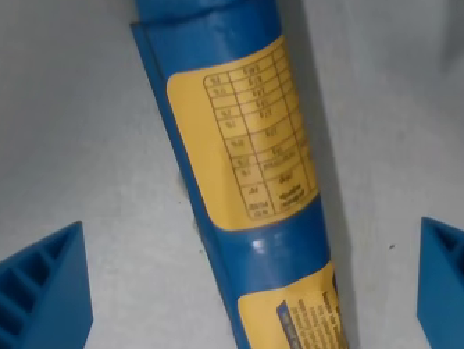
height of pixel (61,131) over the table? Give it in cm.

Its height is 0.0 centimeters.

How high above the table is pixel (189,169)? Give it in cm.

It's 2.0 centimeters up.

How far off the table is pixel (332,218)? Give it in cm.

It's 0.0 centimeters up.

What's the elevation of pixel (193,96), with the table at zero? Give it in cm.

It's 2.4 centimeters up.

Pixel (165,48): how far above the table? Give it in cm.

It's 2.2 centimeters up.

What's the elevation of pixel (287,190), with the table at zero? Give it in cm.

It's 2.6 centimeters up.

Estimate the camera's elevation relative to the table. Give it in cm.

The camera is at 24.4 centimeters.

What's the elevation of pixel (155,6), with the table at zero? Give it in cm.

Its height is 2.0 centimeters.

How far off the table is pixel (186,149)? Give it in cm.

It's 2.1 centimeters up.

